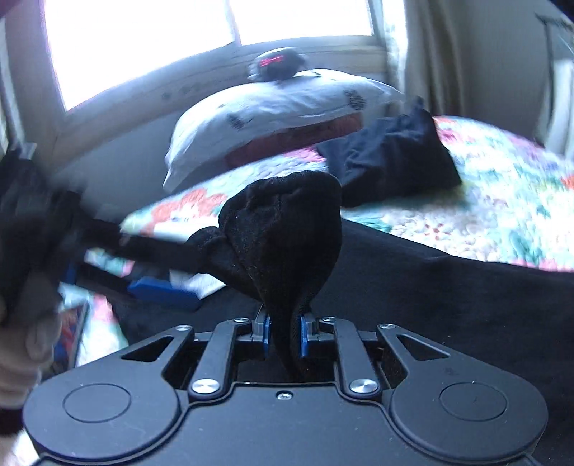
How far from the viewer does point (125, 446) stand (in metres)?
0.034

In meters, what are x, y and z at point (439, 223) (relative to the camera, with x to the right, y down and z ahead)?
(0.208, -0.036, 0.312)

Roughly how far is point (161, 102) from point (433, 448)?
1013 mm

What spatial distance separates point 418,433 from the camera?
39mm

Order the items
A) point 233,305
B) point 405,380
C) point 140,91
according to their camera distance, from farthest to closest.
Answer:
point 140,91 > point 233,305 > point 405,380

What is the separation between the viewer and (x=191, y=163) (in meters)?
0.573

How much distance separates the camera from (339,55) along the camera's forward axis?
891 mm

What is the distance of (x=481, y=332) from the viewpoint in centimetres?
17.4

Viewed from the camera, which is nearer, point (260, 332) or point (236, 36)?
point (260, 332)

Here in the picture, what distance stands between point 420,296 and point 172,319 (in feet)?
0.816

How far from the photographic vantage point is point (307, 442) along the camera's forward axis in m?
0.042

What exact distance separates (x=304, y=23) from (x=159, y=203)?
963 millimetres

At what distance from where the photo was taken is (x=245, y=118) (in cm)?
57.8

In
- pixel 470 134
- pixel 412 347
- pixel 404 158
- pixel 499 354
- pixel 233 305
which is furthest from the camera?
pixel 470 134

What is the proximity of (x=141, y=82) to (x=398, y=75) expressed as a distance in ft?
3.278

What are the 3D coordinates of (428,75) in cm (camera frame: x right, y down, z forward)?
(59.4, -71.1, 79.8)

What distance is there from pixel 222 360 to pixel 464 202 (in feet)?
1.347

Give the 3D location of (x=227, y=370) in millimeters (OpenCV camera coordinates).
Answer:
(-14, 31, 64)

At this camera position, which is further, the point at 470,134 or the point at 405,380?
the point at 470,134

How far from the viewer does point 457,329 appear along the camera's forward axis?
18.4 cm

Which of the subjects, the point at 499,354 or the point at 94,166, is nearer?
the point at 499,354

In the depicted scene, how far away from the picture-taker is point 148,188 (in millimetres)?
870

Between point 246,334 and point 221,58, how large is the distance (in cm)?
101.1
